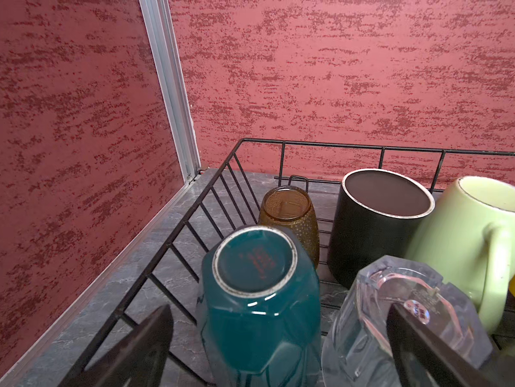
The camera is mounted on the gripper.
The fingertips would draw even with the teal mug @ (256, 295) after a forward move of 0.8 cm.
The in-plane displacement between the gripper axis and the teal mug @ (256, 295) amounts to 1.1 cm left and 0.1 cm up.
